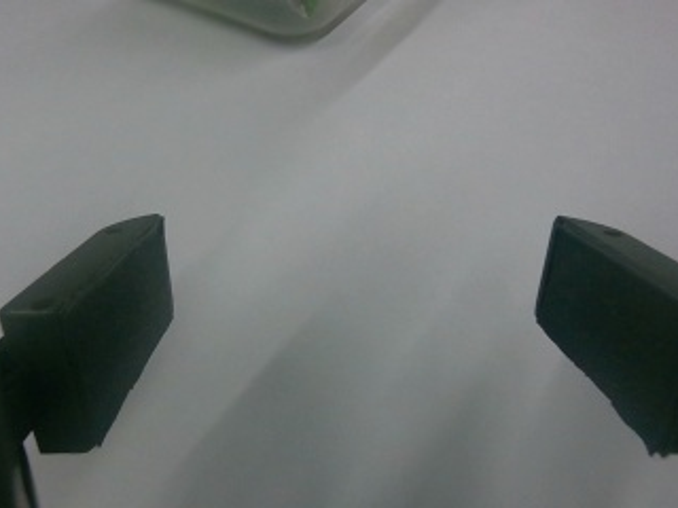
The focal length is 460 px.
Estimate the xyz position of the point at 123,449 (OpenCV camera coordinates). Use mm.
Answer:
(-53, 49, 112)

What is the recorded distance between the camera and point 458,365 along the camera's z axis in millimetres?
122

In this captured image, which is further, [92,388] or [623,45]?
[623,45]

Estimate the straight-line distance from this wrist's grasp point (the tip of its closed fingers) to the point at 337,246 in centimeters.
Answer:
3.3

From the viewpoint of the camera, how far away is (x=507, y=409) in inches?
4.53

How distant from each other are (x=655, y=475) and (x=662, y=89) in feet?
0.478

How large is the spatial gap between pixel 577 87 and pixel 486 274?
0.098 m

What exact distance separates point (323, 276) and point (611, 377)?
0.078 m

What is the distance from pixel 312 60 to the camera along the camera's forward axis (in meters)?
0.198

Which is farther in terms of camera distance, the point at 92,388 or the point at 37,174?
the point at 37,174

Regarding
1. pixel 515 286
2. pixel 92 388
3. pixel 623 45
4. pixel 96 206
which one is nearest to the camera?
pixel 92 388

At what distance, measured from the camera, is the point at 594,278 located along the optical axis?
0.278 ft

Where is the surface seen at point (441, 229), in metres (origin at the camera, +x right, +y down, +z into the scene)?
(0.032, -0.008, 0.146)

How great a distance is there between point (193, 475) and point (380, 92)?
149 mm

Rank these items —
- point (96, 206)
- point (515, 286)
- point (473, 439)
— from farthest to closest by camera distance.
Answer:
point (96, 206), point (515, 286), point (473, 439)

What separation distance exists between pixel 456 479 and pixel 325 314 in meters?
0.053

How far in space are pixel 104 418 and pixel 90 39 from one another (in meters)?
0.209

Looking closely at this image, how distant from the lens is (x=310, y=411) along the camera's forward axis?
0.380 ft

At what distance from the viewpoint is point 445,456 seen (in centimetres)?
11.0

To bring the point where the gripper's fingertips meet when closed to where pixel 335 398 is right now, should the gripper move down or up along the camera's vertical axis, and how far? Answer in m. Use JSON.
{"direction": "down", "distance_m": 0.035}

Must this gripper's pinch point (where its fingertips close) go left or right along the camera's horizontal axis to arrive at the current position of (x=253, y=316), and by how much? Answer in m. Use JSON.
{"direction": "left", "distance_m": 0.031}

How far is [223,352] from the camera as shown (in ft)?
0.411

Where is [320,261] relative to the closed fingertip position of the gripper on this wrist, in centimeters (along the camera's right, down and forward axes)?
(-1.2, 0.0, 2.9)

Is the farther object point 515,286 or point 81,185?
point 81,185

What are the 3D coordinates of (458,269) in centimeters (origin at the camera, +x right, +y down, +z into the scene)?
(3.5, 0.5, 13.8)

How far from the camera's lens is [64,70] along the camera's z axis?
201 millimetres

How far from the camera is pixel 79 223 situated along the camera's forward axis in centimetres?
15.2
